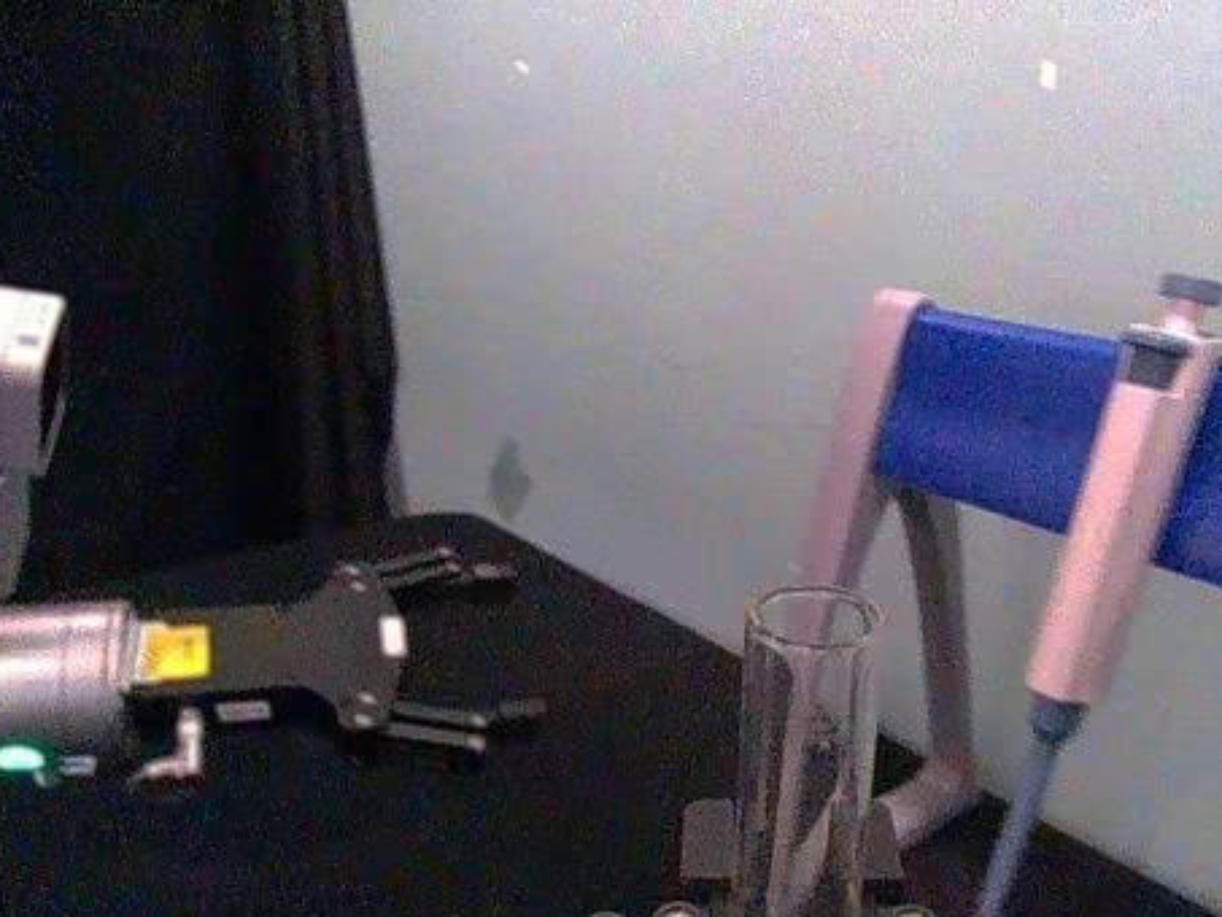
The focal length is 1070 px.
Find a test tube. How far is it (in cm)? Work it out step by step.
Position in the image: (807, 713)
Opposite edges: (741, 814), (863, 820)
Apparent size = sqrt((863 - 741)^2 + (820 - 814)^2) = 122 px
Real size: about 1.5 cm
Distance = focal length * real size / apparent size = 1070 * 1.5 / 122 = 13.2 cm
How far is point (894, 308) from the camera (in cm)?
42.1
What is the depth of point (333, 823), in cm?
52.1
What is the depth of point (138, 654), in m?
0.39
